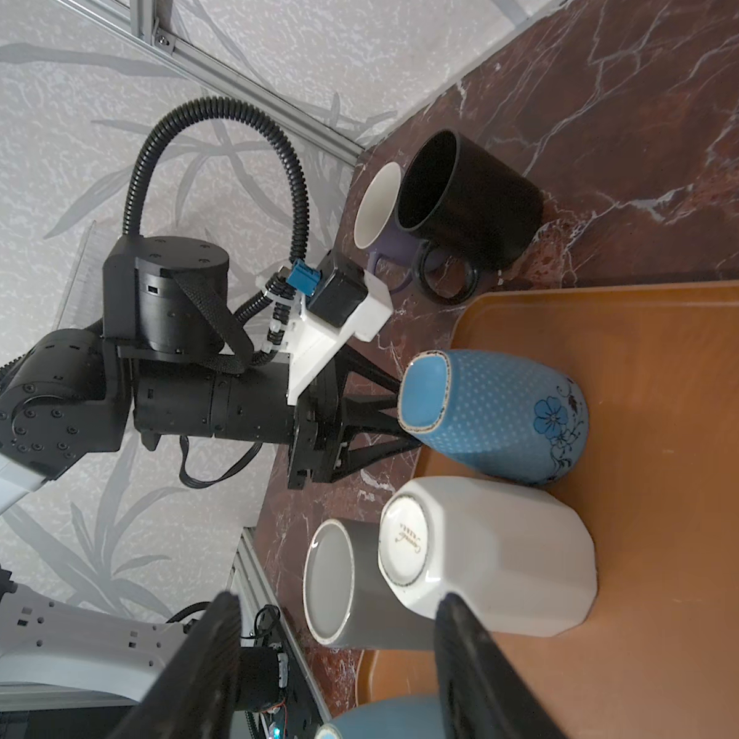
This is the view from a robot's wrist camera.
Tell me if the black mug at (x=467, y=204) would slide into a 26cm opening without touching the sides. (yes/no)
yes

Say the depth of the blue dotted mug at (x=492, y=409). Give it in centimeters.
24.5cm

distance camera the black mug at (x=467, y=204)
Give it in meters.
0.328m

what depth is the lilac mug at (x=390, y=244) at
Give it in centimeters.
43.3cm

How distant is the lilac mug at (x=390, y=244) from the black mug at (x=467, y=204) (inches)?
4.5in

